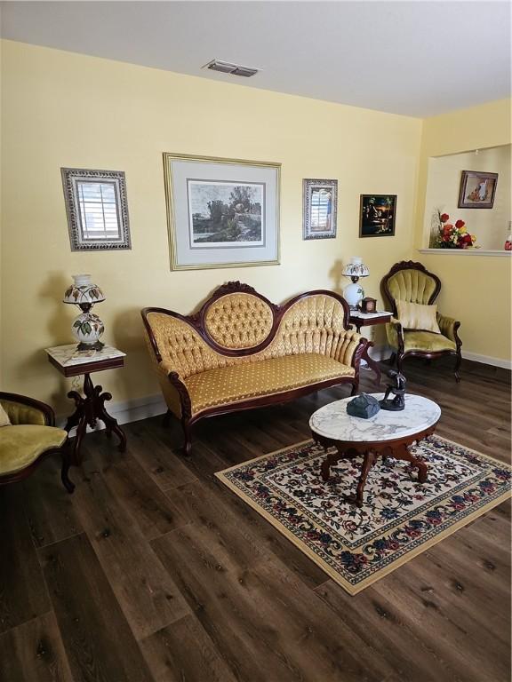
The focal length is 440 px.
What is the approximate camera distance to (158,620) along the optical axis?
74.4 inches

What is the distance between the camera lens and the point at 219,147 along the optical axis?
395 centimetres

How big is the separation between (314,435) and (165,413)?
175 centimetres

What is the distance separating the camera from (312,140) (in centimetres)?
450

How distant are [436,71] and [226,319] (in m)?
2.70

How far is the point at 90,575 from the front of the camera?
214cm

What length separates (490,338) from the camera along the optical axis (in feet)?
16.9

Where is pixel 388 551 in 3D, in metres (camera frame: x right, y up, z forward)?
(0.68, -1.07, 2.25)

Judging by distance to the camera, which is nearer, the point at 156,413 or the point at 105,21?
the point at 105,21

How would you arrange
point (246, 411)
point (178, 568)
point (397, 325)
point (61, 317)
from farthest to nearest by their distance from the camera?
point (397, 325), point (246, 411), point (61, 317), point (178, 568)

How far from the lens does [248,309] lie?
164 inches

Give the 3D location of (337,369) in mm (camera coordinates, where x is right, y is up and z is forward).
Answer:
(724, -257, 3943)

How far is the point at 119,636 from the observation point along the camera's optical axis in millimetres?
1819

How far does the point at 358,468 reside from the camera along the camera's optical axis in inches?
118

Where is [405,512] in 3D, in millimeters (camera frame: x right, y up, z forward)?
(859, -987, 2541)

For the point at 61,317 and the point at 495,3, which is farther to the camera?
the point at 61,317

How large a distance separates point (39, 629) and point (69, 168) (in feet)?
9.57

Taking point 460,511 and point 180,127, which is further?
point 180,127

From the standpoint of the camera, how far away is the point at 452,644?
5.76ft

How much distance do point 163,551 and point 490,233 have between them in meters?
5.73

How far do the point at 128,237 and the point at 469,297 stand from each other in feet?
13.0

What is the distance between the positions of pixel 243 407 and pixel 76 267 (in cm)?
169

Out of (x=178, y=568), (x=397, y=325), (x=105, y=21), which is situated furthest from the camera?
(x=397, y=325)
